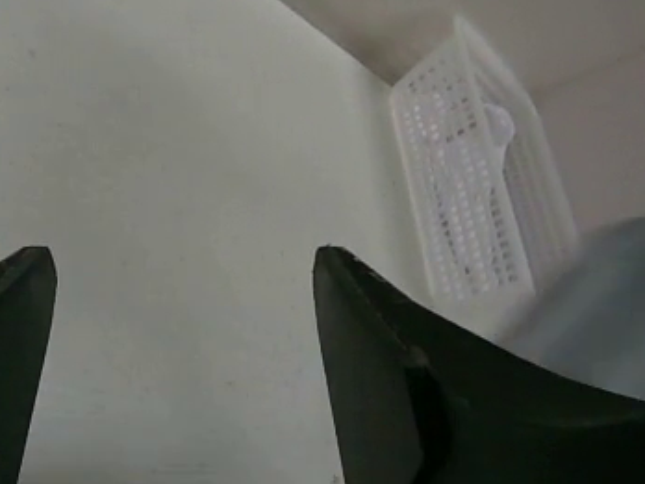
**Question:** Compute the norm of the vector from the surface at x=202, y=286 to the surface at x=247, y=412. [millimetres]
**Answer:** approx 81 millimetres

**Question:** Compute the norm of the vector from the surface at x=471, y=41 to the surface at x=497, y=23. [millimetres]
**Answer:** approx 35 millimetres

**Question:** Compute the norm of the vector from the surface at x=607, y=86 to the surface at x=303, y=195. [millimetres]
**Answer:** approx 508 millimetres

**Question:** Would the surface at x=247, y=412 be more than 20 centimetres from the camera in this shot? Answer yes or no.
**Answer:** Yes.

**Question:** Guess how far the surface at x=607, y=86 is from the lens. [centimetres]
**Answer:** Estimated at 92.2 centimetres.

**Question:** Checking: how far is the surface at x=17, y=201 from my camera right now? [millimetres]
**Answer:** Roughly 346 millimetres from the viewpoint.

